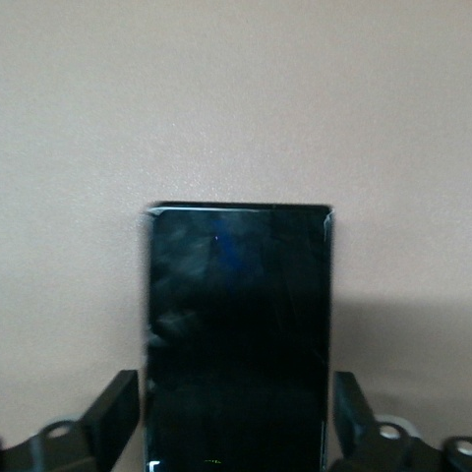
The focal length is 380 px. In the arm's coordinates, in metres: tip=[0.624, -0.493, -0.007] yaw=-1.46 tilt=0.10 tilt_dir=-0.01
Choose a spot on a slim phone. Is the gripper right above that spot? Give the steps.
Slim phone: pixel (239, 335)
Where the gripper would land: (236, 384)
Gap right in the picture ≈ 0.003 m
Gap up in the picture ≈ 0.026 m
Picture right, in the arm's axes = (cos(yaw), sin(yaw)) = (cos(-1.46), sin(-1.46)) = (0.111, -0.994)
Picture up, in the arm's axes = (-sin(yaw), cos(yaw)) = (0.994, 0.111)
Move = gap right × picture right + gap up × picture up = 0.003 × (0.111, -0.994) + 0.026 × (0.994, 0.111) = (0.026, 0.000) m
Target = tip + move = (0.624, -0.493) + (0.026, 0.000) = (0.650, -0.493) m
Distance to move = √(0.026² + 0.000²) = 0.026 m
Lined up (within 0.02 m)? 0.026 ≥ 0.02, so no
